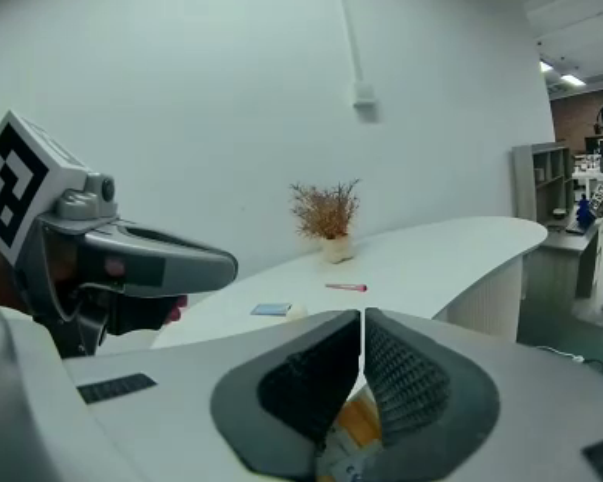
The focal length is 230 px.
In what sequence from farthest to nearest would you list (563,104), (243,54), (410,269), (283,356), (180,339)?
(563,104) > (243,54) > (410,269) > (180,339) > (283,356)

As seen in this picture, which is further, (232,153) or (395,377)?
(232,153)

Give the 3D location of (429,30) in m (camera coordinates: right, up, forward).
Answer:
(0.604, 1.090, 0.779)

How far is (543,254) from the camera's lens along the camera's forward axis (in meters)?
0.988

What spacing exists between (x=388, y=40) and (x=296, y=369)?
1.226 metres

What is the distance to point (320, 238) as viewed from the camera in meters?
0.768

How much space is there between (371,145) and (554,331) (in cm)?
146.6

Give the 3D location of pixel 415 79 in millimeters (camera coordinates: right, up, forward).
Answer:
(500, 751, 832)

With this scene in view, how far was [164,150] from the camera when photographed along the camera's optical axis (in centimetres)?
74.1

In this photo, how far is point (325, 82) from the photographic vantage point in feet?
2.553

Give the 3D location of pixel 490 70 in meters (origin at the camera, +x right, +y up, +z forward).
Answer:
(1.141, 1.055, 0.891)

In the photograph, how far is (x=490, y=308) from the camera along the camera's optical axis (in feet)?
2.017

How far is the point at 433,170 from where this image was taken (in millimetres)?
951

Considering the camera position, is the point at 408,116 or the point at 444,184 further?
the point at 444,184

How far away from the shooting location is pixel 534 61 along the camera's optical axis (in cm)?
94.9

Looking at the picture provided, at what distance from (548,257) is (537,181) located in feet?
1.672

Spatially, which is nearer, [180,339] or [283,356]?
[283,356]

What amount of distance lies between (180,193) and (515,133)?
1.928 meters

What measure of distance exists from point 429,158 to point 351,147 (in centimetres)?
40.6

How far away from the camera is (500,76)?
3.002ft

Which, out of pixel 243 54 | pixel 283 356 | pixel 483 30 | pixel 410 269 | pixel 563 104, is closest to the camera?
pixel 283 356

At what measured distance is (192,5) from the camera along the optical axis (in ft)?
2.023

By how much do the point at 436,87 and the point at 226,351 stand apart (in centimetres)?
129.7
